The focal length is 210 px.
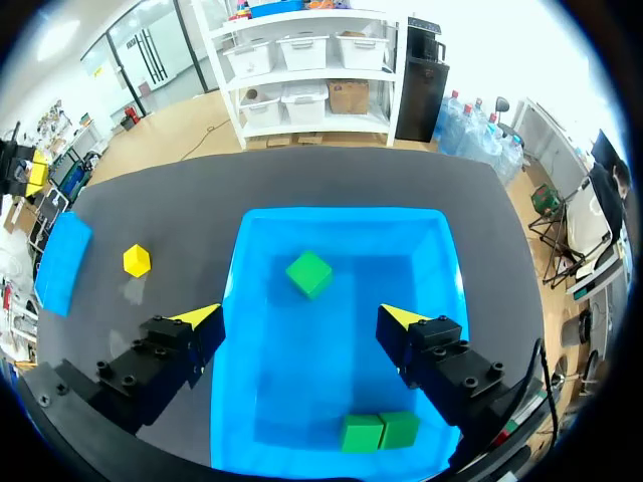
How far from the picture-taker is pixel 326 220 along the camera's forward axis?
0.163 meters

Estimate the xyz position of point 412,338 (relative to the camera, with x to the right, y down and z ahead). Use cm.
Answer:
(4.4, 4.5, 7.6)

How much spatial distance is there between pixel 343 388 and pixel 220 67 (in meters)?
1.519

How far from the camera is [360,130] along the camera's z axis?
1289mm

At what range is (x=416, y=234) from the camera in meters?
0.172

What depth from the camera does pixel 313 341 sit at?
0.174 m

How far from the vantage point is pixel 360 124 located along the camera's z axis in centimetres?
127.4

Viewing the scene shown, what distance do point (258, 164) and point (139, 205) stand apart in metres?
0.251

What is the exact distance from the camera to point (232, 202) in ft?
0.900

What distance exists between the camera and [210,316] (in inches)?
3.61

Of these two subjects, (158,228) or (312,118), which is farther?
(312,118)

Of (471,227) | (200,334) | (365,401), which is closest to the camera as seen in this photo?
(200,334)

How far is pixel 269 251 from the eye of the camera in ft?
0.692

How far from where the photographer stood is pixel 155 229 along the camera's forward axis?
0.886ft

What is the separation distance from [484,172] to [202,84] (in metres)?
3.497

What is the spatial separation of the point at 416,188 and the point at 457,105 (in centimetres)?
141.1

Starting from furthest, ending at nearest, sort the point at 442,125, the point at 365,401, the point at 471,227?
the point at 442,125 > the point at 471,227 > the point at 365,401

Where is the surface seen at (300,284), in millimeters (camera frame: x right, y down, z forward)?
(-7, 43, 179)

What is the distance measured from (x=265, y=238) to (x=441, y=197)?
233 mm

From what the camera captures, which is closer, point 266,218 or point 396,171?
point 266,218

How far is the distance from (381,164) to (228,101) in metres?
1.333

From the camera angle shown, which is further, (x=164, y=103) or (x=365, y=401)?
(x=164, y=103)

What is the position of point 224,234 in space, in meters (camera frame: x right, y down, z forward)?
(-0.105, 0.000, 0.250)
